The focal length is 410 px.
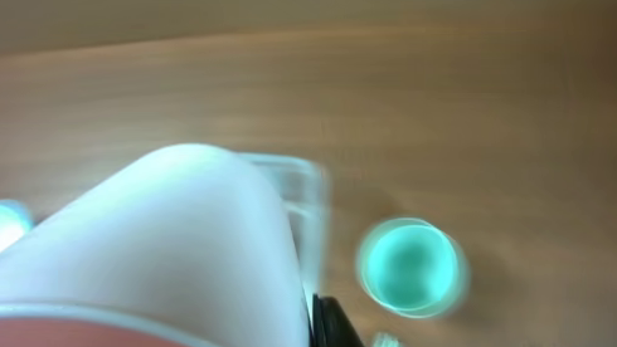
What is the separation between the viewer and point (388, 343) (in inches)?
15.43

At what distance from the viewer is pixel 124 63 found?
0.593 metres

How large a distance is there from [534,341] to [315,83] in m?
0.361

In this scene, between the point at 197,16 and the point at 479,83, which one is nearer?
the point at 479,83

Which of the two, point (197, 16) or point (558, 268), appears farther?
point (197, 16)

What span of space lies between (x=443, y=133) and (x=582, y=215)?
0.158m

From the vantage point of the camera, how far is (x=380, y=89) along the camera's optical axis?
491 millimetres

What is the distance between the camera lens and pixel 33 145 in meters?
0.573

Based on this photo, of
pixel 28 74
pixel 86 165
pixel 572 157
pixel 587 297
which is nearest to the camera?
pixel 587 297

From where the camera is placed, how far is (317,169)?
471mm

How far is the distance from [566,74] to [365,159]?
0.804 ft

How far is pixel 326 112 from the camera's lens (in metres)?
0.495

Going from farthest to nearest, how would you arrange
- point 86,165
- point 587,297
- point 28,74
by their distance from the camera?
point 28,74 → point 86,165 → point 587,297

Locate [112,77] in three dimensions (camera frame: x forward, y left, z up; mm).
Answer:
(588, 282, 139)

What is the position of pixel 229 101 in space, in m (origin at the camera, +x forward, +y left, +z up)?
(0.530, 0.102, 0.094)

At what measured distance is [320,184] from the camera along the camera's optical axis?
46.4 centimetres

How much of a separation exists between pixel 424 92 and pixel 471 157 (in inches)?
3.79

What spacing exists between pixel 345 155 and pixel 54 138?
0.408m

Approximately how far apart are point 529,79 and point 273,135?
0.995 feet

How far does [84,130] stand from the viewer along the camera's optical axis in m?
0.563

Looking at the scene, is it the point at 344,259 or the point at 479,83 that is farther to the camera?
the point at 479,83

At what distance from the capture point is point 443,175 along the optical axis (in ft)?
1.437

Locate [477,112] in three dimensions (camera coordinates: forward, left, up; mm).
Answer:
(455, -191, 69)
